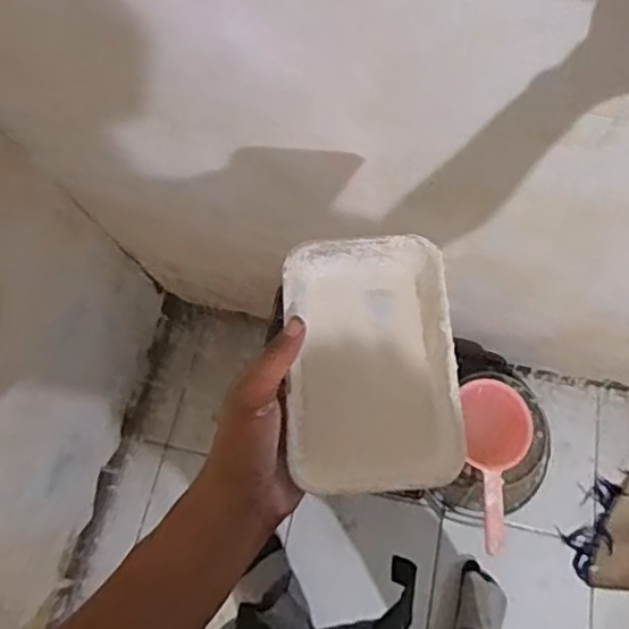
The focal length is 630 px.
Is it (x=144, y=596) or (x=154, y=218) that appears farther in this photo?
(x=154, y=218)

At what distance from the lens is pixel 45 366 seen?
1.089 m

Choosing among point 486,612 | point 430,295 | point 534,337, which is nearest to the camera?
point 430,295

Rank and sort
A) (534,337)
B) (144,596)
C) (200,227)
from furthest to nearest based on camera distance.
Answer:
(534,337), (200,227), (144,596)

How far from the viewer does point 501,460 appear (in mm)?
1063

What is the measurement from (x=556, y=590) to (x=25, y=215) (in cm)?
113.4

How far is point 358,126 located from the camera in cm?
60.5

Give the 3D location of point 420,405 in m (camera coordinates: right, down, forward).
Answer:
(0.080, 0.063, 0.489)

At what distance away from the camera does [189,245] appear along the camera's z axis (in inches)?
38.89

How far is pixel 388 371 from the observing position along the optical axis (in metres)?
0.496

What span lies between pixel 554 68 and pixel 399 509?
42.26 inches

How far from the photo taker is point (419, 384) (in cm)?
49.1

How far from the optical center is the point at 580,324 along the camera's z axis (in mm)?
975

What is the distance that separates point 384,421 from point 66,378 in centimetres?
81.2

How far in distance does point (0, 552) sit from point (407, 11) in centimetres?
99.8

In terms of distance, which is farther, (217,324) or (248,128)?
(217,324)

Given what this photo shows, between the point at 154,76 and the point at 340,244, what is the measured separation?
30.4cm

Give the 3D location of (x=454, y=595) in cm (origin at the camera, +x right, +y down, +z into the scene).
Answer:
(27.0, 50.9, 131.9)

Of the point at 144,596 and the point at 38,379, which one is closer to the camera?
the point at 144,596

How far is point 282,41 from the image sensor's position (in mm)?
512

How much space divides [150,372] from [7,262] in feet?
1.997

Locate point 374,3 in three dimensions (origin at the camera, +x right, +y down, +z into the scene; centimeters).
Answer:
(4.3, -22.3, 41.9)

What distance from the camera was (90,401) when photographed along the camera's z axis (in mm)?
1247
